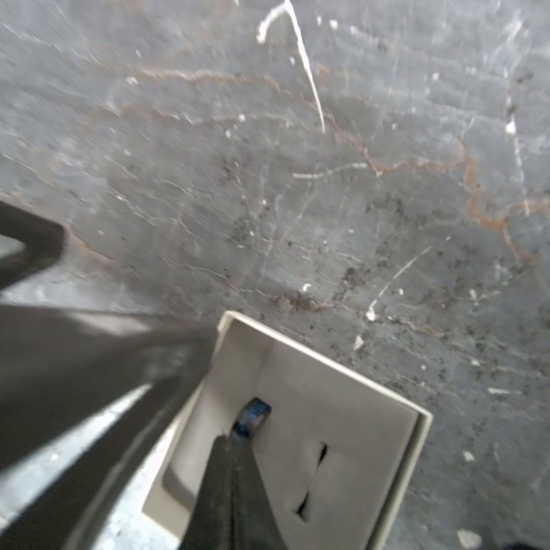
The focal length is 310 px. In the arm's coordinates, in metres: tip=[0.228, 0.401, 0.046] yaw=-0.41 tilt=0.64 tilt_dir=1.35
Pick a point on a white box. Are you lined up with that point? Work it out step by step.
White box: pixel (340, 438)
Where the gripper would land if lowered vertically: (247, 427)
Error right in the picture ≈ 0.035 m
Error up in the picture ≈ -0.002 m
Picture right, in the arm's axes = (cos(yaw), sin(yaw)) = (cos(-0.41), sin(-0.41)) = (0.917, -0.399)
Picture up, in the arm's axes = (-sin(yaw), cos(yaw)) = (0.399, 0.917)
Move = error right × picture right + error up × picture up = 0.035 × (0.917, -0.399) + (-0.002) × (0.399, 0.917) = (0.031, -0.016) m
New position = tip + move = (0.228, 0.401) + (0.031, -0.016) = (0.259, 0.385) m
Distance to move = √(0.031² + (-0.016)²) = 0.035 m
Lined up (within 0.02 m)? 0.035 ≥ 0.02, so no
